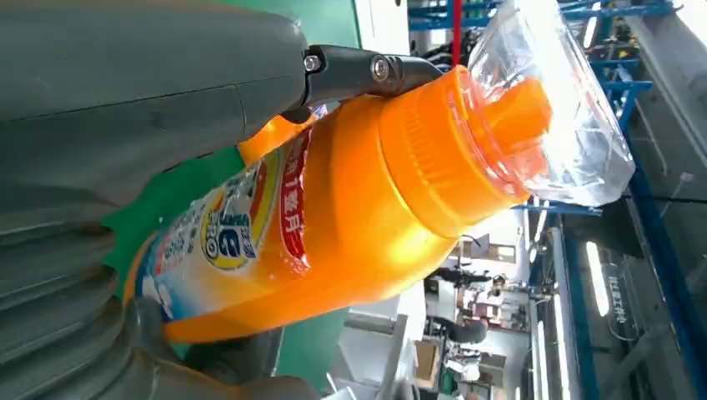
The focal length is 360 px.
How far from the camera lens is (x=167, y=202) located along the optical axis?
1.116 feet

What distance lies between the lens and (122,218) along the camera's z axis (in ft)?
0.972
